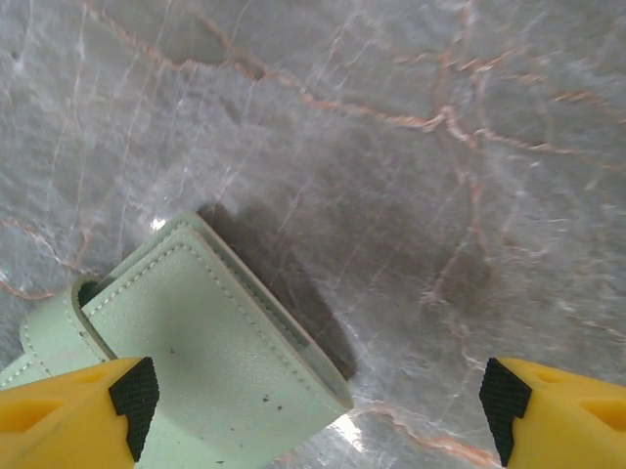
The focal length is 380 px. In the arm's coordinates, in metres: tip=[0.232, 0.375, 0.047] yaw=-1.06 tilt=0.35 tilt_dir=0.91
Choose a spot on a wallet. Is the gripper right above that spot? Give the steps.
Wallet: at (248, 385)
Spot straight below the gripper: (331, 327)
Gap right in the picture ≈ -0.022 m
Gap up in the picture ≈ -0.010 m
Picture right, in the arm's axes = (cos(yaw), sin(yaw)) = (cos(-1.06), sin(-1.06)) = (0.489, -0.872)
Picture up, in the arm's axes = (-sin(yaw), cos(yaw)) = (0.872, 0.489)
Move = gap right × picture right + gap up × picture up = -0.022 × (0.489, -0.872) + (-0.010) × (0.872, 0.489) = (-0.019, 0.014) m
Target = tip + move = (0.232, 0.375) + (-0.019, 0.014) = (0.213, 0.389) m
Distance to move = √((-0.019)² + 0.014²) = 0.024 m
Lined up (within 0.02 m)? 0.024 ≥ 0.02, so no
